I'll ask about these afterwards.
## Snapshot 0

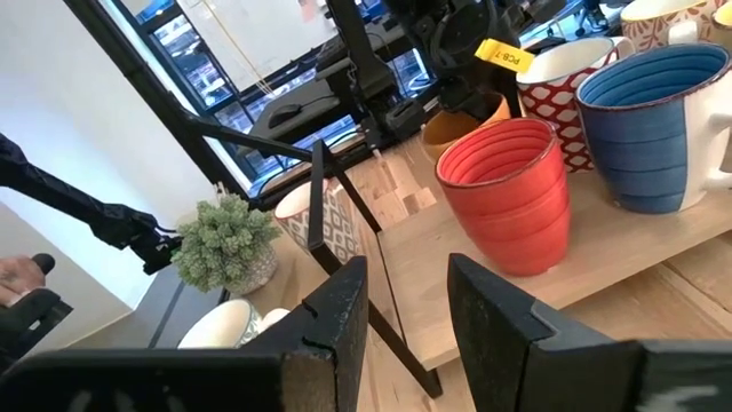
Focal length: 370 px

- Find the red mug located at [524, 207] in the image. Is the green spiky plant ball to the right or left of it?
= left
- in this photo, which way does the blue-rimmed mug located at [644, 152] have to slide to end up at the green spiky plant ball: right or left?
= left
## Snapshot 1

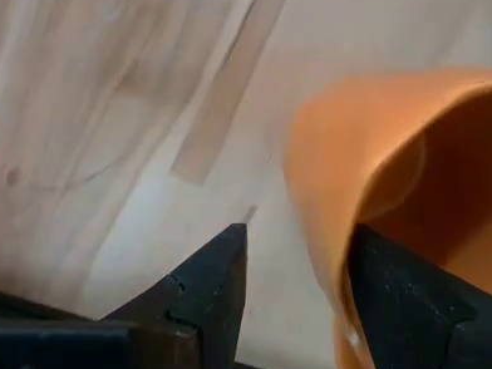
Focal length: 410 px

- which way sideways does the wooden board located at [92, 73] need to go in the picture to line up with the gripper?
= right
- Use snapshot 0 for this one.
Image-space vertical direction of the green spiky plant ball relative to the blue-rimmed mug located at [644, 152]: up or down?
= down
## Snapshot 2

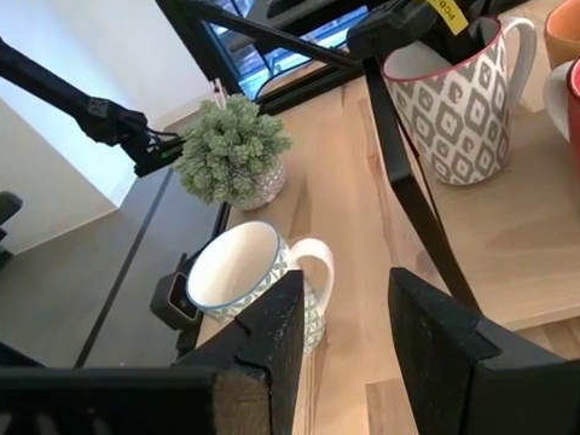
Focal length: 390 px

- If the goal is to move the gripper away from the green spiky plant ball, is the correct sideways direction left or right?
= right
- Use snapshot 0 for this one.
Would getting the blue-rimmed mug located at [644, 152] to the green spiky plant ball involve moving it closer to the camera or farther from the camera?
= farther
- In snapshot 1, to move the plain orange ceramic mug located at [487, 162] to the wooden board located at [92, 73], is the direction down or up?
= up
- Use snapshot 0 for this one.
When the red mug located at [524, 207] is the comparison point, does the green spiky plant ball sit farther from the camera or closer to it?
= farther
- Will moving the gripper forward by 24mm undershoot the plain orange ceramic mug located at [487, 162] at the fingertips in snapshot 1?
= Yes
